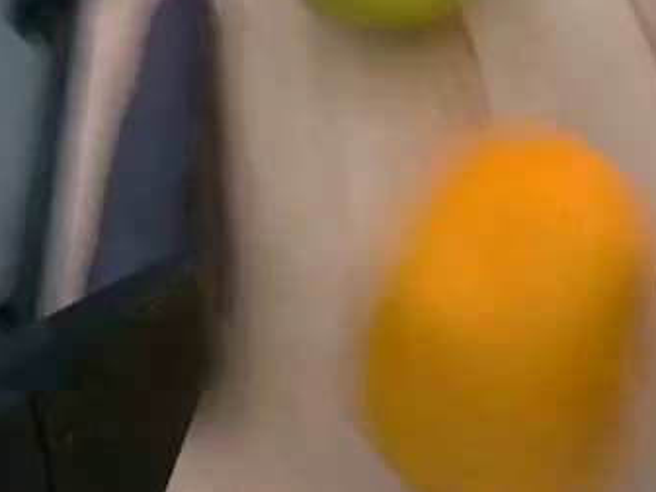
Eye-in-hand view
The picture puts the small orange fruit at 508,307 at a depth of 10cm.
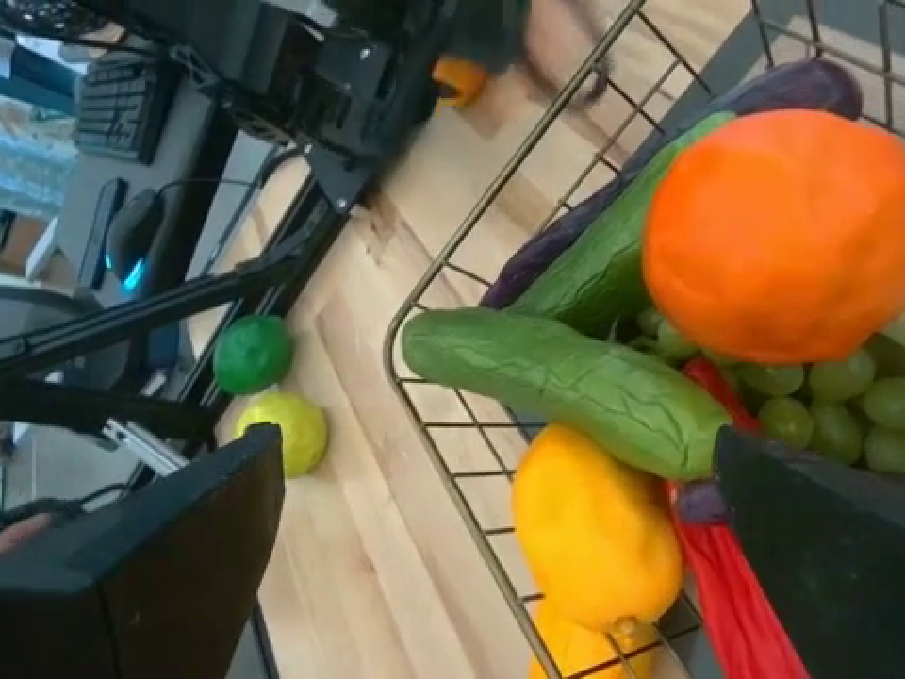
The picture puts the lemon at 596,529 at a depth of 20cm.
